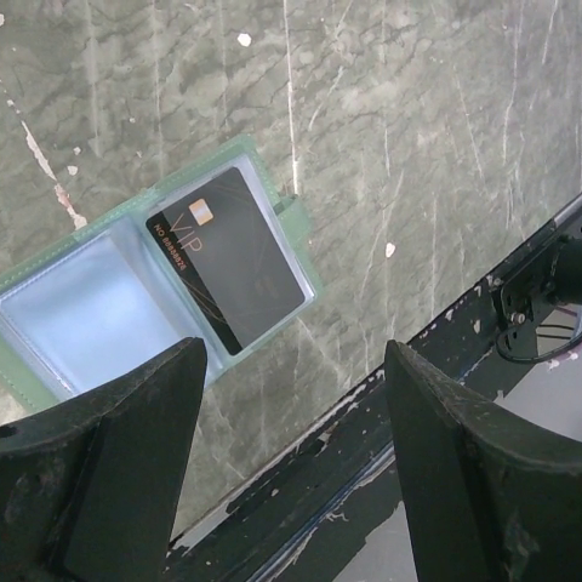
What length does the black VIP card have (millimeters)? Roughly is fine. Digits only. 84
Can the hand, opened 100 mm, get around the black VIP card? yes
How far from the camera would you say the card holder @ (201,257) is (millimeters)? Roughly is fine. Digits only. 236
